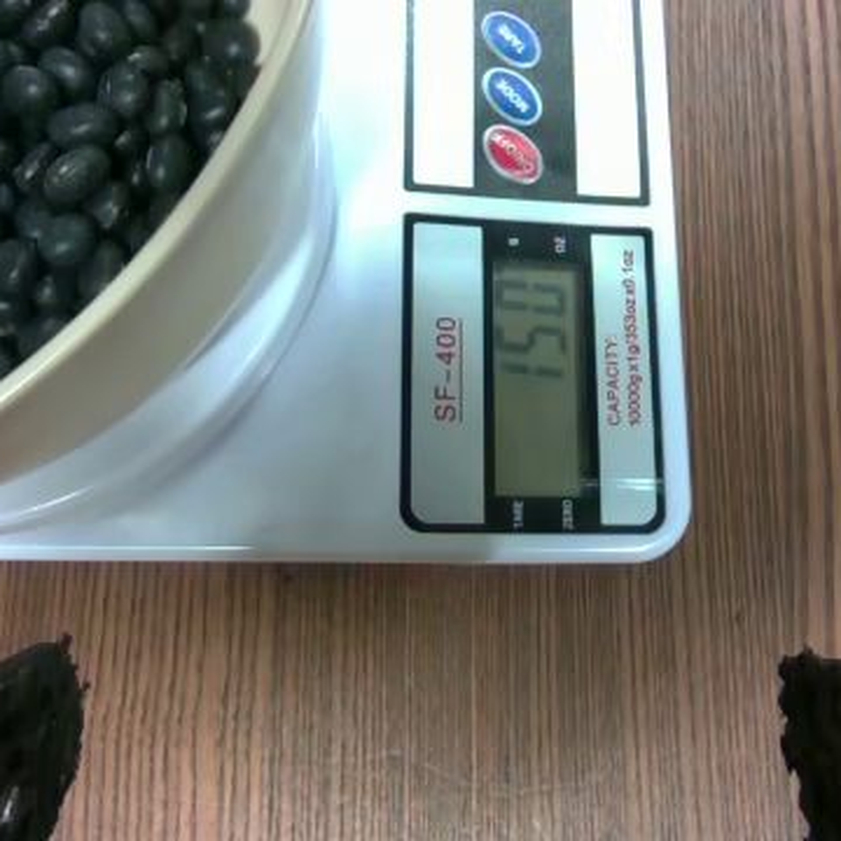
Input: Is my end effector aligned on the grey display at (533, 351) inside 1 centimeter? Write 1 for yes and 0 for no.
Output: 0
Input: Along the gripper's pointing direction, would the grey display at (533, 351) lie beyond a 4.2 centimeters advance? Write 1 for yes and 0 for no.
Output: 1
